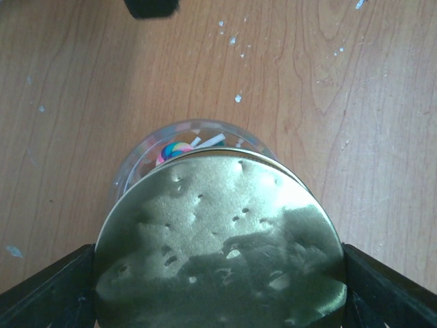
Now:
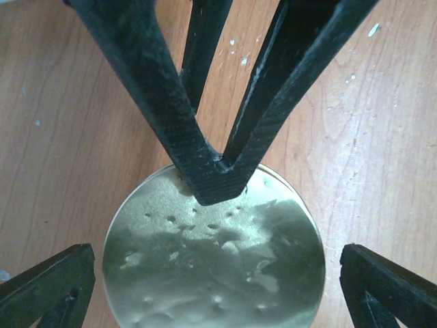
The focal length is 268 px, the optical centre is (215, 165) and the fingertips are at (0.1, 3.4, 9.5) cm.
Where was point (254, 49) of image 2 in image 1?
[242, 29]
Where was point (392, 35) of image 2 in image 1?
[380, 6]
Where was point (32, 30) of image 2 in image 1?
[35, 24]
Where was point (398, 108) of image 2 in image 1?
[388, 78]
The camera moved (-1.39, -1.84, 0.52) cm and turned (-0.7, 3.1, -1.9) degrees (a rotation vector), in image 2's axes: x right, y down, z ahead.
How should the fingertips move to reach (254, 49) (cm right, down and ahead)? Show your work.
Same point in image 1: (242, 29)
Lens distortion: small
Without the rotation = (242, 29) rotated by (0.7, -3.1, 1.9) degrees = (232, 26)
Shift in y = 26 − 49 = -23 px
Pixels from centre = 26 − 165 = -139 px
Depth = (focal length × move down − pixels from centre × move ahead) ÷ shift = (268 × (-1.84) − (-139) × 0.52) ÷ (-23) = (-493.12 − (-72.28)) ÷ (-23) = -420.84 ÷ (-23) = 18.3 cm
Right of the camera = (x − centre x) × depth ÷ focal length = (254 − 215) × 18.3 ÷ 268 = 2.7 cm
Down from the camera = (y − centre y) × depth ÷ focal length = (49 − 165) × 18.3 ÷ 268 = -7.9 cm
From the fingertips = (right, down, depth) − fingertips = (2.7, -7.9, 18.3) − (0.1, 3.4, 9.5) = (2.6, -11.3, 8.8) cm
Is that point where the fingertips would close? no
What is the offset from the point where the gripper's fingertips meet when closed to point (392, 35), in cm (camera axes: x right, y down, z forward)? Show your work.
Same point in image 1: (380, 6)
Lens distortion: small
Without the rotation = (380, 6) rotated by (0.7, -3.1, 1.9) degrees = (367, 12)
Shift in x = 367 − 392 = -25 px
Pixels from centre = 367 − 215 = 152 px
Depth = (focal length × move right − pixels from centre × move ahead) ÷ shift = (268 × (-1.39) − 152 × 0.52) ÷ (-25) = (-372.52 − 79.04) ÷ (-25) = -451.56 ÷ (-25) = 18.1 cm
Right of the camera ≈ 12.1 cm
Down from the camera ≈ -8.9 cm
From the fingertips = (right, down, depth) − fingertips = (12.1, -8.9, 18.1) − (0.1, 3.4, 9.5) = (12.0, -12.3, 8.6) cm
Is that point where the fingertips would close? no
